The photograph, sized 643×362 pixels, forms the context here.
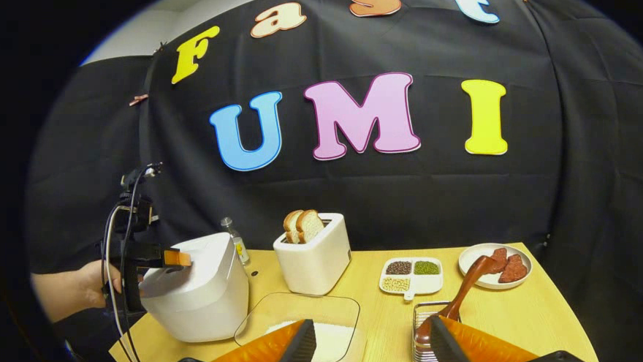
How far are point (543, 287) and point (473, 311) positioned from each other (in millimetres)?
201

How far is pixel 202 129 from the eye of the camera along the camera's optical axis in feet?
2.94

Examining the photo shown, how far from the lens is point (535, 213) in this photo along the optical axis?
61.3 cm

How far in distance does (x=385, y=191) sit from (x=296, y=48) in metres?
0.70

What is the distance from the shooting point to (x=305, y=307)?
1.328ft

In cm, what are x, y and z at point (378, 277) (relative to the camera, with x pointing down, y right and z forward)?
(28.1, 14.2, 54.4)

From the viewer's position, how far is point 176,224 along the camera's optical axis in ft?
3.31

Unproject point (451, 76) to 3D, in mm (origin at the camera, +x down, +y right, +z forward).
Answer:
(-432, 407, 644)

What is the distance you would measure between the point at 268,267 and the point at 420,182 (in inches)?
23.56

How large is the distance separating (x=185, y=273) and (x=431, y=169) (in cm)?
76.9

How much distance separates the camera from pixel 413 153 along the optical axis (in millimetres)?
722

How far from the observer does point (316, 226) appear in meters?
0.59

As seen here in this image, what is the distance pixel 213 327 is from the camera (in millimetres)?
358

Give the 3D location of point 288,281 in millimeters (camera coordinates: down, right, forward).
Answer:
(279, -94, 541)

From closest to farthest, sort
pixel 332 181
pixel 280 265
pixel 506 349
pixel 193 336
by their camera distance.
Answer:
pixel 506 349 → pixel 193 336 → pixel 280 265 → pixel 332 181

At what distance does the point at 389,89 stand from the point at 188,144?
2.791ft

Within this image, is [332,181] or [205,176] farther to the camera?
[205,176]

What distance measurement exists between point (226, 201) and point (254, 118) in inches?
15.32

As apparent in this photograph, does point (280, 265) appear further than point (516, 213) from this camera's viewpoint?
No

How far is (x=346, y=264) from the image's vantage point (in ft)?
2.03

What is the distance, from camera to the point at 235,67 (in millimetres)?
823

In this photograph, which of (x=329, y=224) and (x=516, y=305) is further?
(x=329, y=224)

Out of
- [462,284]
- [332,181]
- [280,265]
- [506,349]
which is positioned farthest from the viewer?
[332,181]
